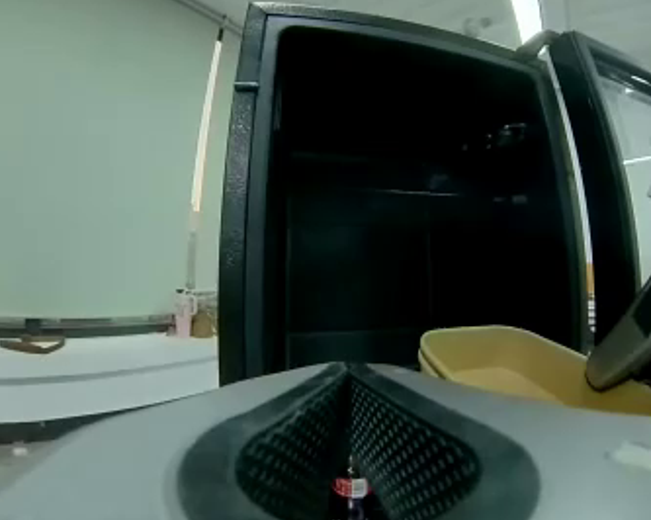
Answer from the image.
Question: Locate any container with one point.
Answer: (532, 362)

Question: Is pixel (415, 4) in front of pixel (247, 26), as seen from the camera?
Answer: no

Question: What's the distance from my viewpoint to pixel (583, 20) in centimeters?
Answer: I'd estimate 156 centimetres.

